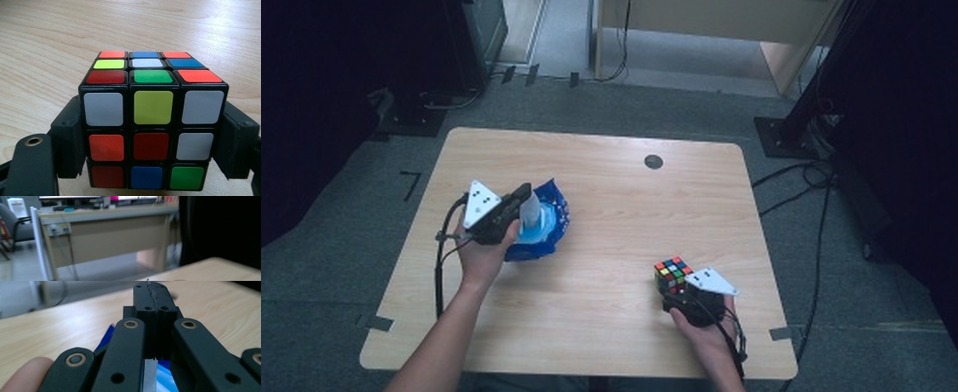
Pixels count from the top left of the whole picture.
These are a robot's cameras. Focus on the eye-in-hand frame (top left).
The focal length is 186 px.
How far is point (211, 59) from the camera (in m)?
0.182
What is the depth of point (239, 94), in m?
0.157
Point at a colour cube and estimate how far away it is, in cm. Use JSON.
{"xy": [150, 123], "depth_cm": 7.2}
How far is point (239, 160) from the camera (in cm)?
6.9
